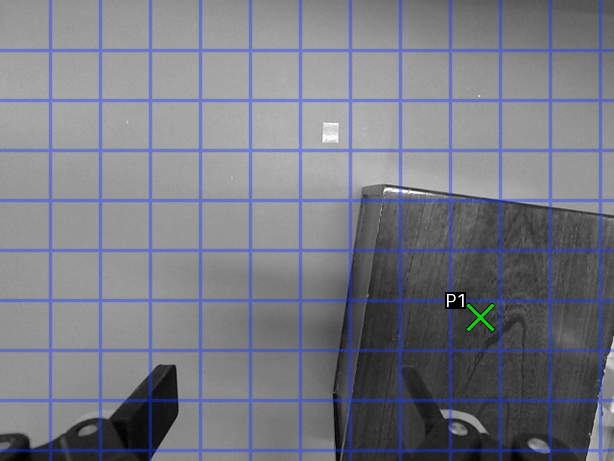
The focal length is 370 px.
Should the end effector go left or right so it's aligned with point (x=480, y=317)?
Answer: right
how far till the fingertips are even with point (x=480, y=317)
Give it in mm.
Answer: 209 millimetres
